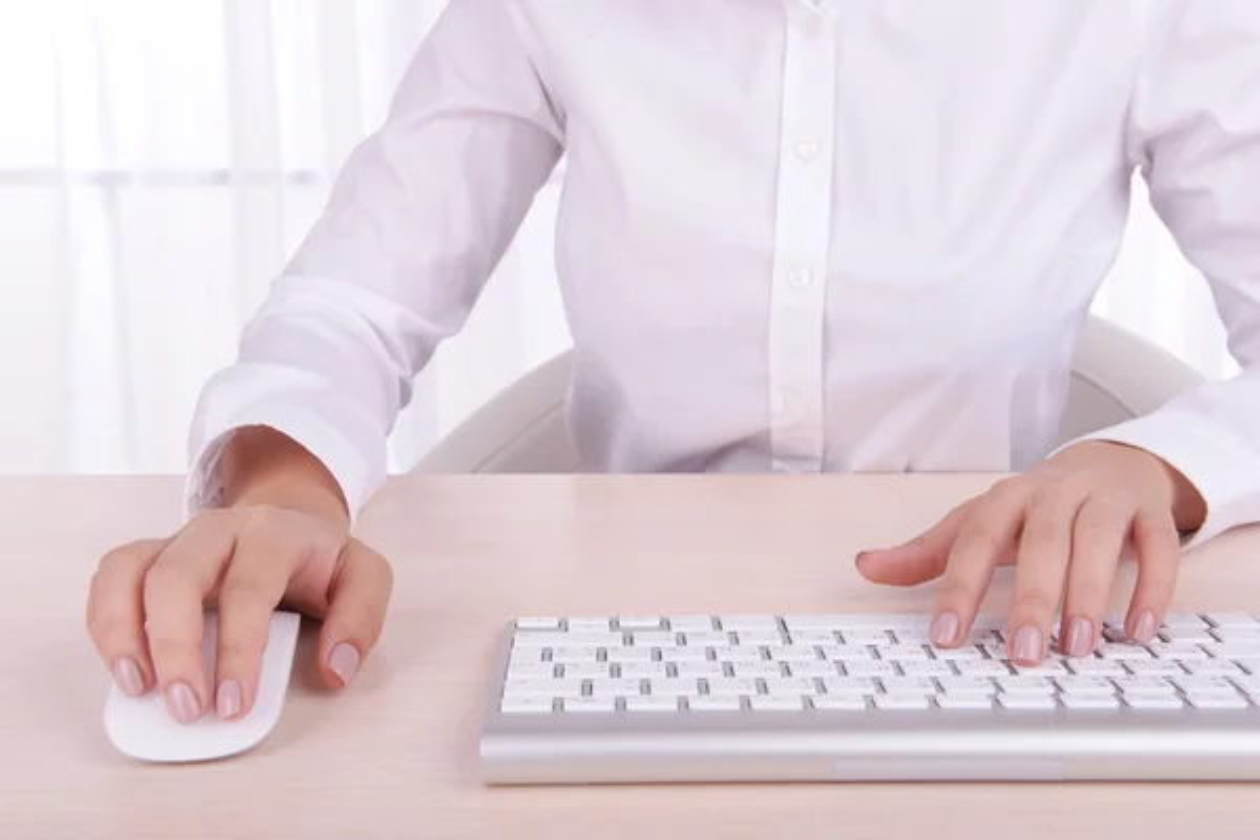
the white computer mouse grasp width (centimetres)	5.8
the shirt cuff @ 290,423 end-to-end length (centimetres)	11.1
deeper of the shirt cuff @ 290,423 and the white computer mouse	shirt cuff
